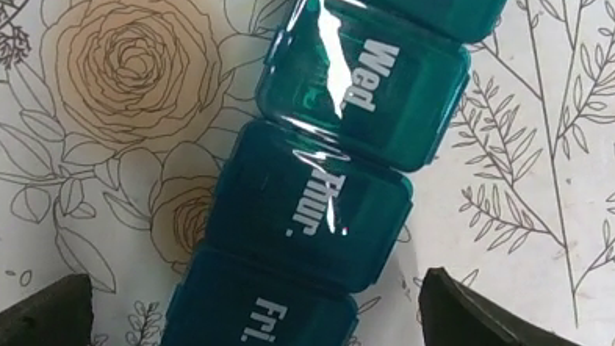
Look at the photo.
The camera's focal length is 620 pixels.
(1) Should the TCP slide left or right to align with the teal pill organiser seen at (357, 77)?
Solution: Right for the teal pill organiser seen at (357, 77).
